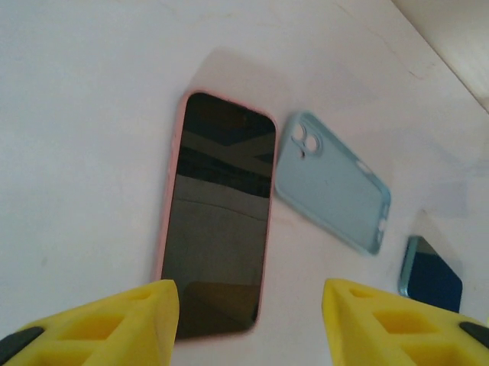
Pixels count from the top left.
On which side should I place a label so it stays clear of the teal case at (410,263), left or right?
Left
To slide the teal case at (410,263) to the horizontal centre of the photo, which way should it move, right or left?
Left
